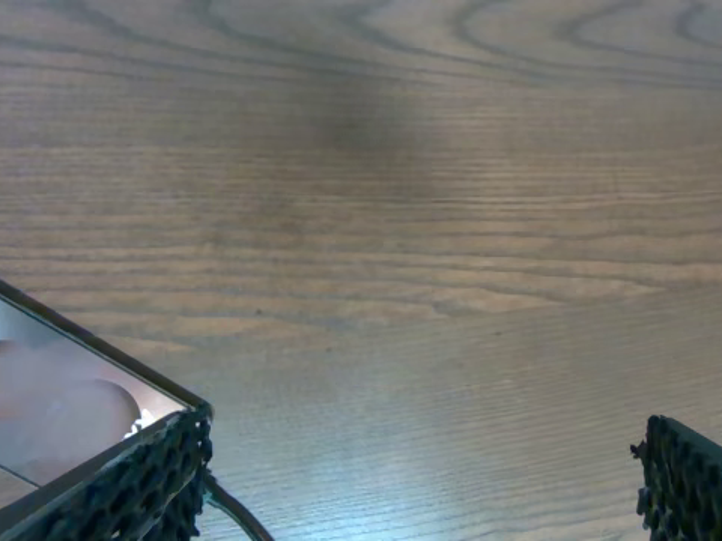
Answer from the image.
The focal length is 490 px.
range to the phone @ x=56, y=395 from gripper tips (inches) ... 11.6
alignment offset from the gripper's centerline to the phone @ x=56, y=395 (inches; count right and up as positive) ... [-8.8, -4.7]
